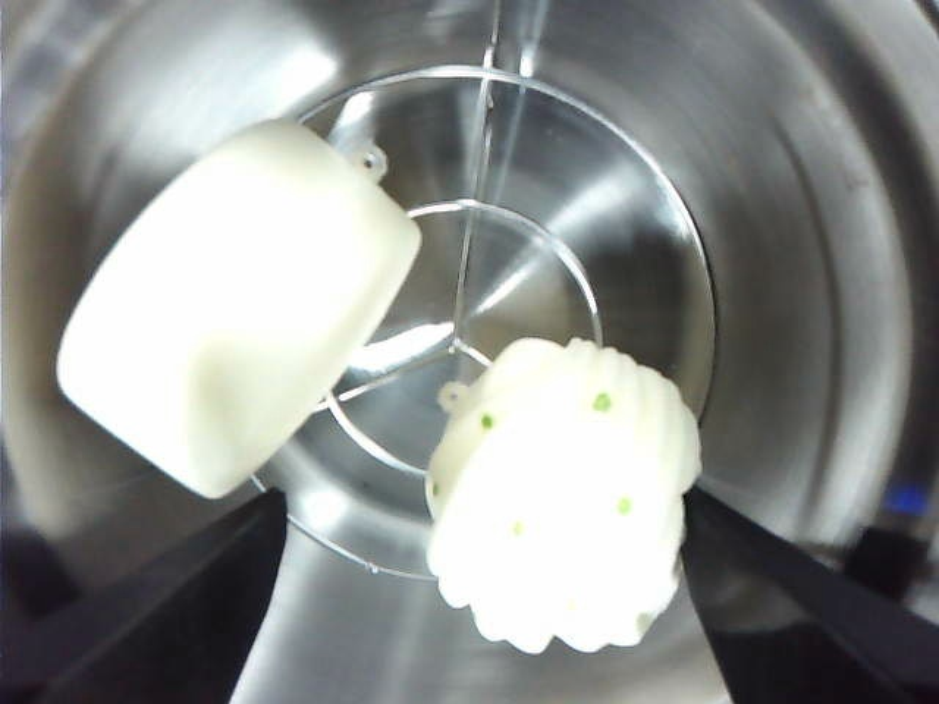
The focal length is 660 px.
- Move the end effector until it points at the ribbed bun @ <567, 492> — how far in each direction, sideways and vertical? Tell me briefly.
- The move is 1.3 cm right and 1.1 cm up.
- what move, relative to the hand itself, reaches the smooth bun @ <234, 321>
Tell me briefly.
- It needs 3.7 cm left, 4.1 cm up and 1.2 cm back.
